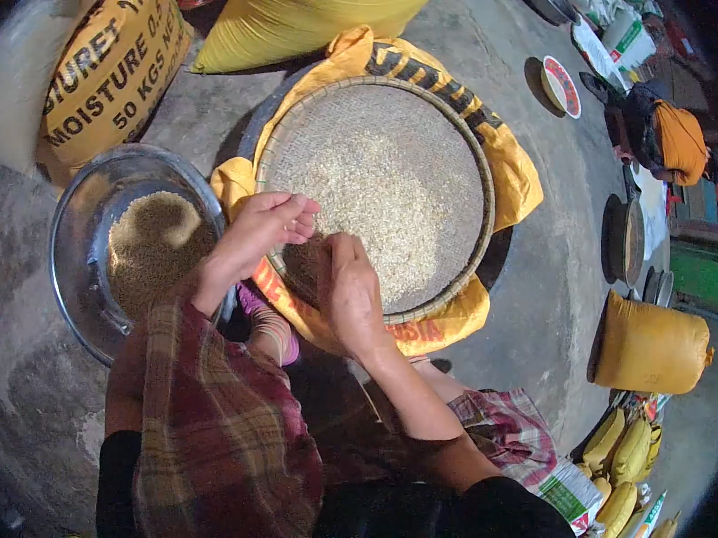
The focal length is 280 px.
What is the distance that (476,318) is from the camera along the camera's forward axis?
1.406ft

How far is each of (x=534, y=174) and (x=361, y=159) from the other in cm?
33.0

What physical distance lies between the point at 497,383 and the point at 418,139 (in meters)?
0.724

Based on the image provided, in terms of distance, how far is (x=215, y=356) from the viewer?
0.705 ft

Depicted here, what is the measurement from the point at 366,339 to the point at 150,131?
586mm

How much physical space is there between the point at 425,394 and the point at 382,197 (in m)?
0.281

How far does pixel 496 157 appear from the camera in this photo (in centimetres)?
42.9

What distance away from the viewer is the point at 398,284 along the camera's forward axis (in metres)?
0.439

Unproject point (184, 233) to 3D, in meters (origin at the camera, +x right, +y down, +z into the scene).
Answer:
(-0.308, -0.066, 0.416)

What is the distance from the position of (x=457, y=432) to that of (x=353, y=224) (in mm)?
318

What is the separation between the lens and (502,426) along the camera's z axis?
340mm

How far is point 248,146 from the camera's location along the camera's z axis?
1.013 feet

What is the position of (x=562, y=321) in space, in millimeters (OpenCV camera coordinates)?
(747, 184, 790)

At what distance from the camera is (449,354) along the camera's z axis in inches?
25.46

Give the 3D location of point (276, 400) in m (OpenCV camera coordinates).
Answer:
(-0.059, 0.096, 0.177)

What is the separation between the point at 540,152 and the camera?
651 mm

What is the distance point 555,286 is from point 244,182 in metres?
0.930

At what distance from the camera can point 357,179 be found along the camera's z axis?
0.398m
